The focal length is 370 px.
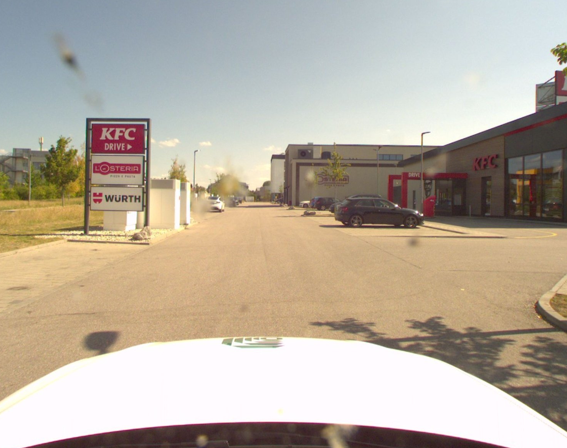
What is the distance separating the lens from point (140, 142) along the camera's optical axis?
518 inches

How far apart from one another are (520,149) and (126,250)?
25097mm

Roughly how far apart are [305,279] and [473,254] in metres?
5.55

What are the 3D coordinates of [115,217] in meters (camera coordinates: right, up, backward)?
(-7.05, 0.27, -14.86)

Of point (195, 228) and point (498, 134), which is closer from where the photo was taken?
point (195, 228)

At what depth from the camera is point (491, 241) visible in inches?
520

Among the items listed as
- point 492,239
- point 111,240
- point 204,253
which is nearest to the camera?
point 204,253

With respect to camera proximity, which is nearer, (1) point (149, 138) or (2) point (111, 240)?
(2) point (111, 240)

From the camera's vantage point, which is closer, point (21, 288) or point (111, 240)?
point (21, 288)

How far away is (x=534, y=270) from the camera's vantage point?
27.6 ft

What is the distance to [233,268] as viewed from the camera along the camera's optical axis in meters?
8.03

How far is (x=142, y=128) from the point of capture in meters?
13.1

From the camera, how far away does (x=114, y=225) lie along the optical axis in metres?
14.9

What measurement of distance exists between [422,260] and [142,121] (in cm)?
1033

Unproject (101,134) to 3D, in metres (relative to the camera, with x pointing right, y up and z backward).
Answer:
(-6.82, 3.26, -13.02)

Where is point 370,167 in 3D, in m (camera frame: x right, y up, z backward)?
(12.32, 8.26, -55.13)

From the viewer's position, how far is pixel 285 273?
7570 mm

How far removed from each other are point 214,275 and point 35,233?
1003cm

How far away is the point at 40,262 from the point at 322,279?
6663 mm

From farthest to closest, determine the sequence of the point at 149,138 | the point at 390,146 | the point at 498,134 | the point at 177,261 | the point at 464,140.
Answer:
the point at 390,146
the point at 464,140
the point at 498,134
the point at 149,138
the point at 177,261

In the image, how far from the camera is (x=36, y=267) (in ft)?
25.5

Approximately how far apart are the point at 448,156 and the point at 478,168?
16.6ft

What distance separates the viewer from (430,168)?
3787 centimetres
